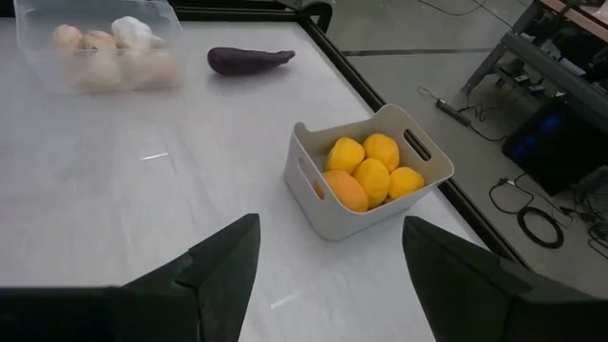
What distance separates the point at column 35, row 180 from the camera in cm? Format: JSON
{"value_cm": 32.2}
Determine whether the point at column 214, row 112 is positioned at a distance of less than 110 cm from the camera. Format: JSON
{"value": true}
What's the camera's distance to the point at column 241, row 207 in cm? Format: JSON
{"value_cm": 37.3}
